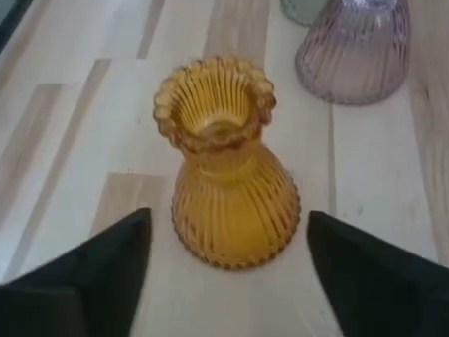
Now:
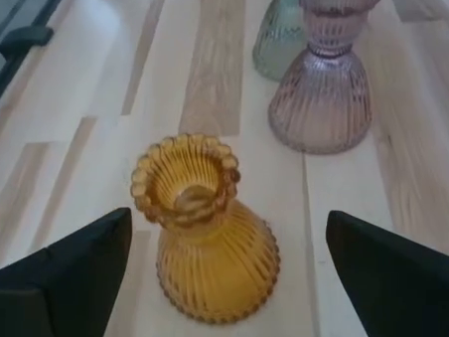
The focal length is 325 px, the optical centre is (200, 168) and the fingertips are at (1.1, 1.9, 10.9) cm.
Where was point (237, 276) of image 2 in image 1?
[258, 222]
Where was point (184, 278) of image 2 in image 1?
[202, 220]
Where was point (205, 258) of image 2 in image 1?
[226, 200]
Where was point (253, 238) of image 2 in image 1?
[280, 183]
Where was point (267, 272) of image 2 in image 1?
[289, 221]
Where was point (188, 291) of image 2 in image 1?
[205, 235]
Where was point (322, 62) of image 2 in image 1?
out of view
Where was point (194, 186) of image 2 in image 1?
[220, 120]
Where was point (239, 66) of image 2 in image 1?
[265, 9]
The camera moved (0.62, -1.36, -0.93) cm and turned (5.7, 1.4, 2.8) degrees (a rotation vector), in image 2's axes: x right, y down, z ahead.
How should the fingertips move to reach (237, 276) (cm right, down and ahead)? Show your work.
In image 1: (258, 222)
Lens distortion: small
Corrected for the turn = (258, 222) rotated by (-5.7, -1.4, -2.8) degrees = (254, 253)
Shift in y = 253 - 276 = -23 px
Pixels from centre = 253 - 168 = 85 px
Depth = (focal length * move down - pixels from centre * move ahead) / shift = (325 * (-1.36) - 85 * (-0.93)) / (-23) = (-442 - (-79.05)) / (-23) = -362.95 / (-23) = 15.8 cm
Right of the camera = (x - centre x) * depth / focal length = (237 - 200) * 15.8 / 325 = 1.8 cm
Down from the camera = (y - centre y) * depth / focal length = (276 - 168) * 15.8 / 325 = 5.3 cm
Offset = (right, down, depth) - fingertips = (1.8, 5.3, 15.8) - (1.1, 1.9, 10.9) = (0.7, 3.4, 4.9) cm
Would the fingertips close on that exact spot? no
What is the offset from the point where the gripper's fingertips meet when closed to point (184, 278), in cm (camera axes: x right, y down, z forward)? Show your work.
In image 1: (202, 220)
Lens distortion: small
Corrected for the turn = (202, 220) rotated by (-5.7, -1.4, -2.8) degrees = (197, 254)
Shift in y = 254 - 278 = -24 px
Pixels from centre = 254 - 168 = 86 px
Depth = (focal length * move down - pixels from centre * move ahead) / shift = (325 * (-1.36) - 86 * (-0.93)) / (-24) = (-442 - (-79.98)) / (-24) = -362.02 / (-24) = 15.1 cm
Right of the camera = (x - centre x) * depth / focal length = (184 - 200) * 15.1 / 325 = -0.7 cm
Down from the camera = (y - centre y) * depth / focal length = (278 - 168) * 15.1 / 325 = 5.1 cm
Offset = (right, down, depth) - fingertips = (-0.7, 5.1, 15.1) - (1.1, 1.9, 10.9) = (-1.8, 3.2, 4.2) cm
Would the fingertips close on that exact spot? no
